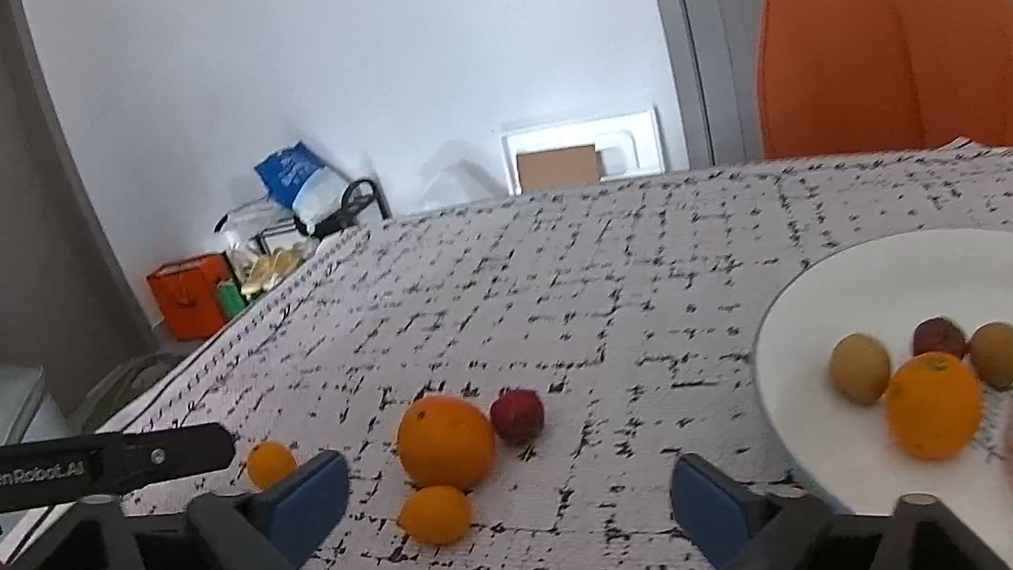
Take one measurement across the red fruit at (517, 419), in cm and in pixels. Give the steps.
True span ~ 2.6 cm
Edges: (517, 388), (517, 448)
Apparent span = 448 - 388 = 60 px
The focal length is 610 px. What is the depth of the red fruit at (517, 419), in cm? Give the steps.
Depth = focal length * true span / apparent span = 610 * 2.6 / 60 = 26.4 cm
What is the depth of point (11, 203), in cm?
184.4
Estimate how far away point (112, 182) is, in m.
2.257
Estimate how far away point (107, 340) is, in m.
2.313
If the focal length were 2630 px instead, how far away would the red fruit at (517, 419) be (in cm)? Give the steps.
Depth = focal length * true span / apparent span = 2630 * 2.6 / 60 = 114.0 cm
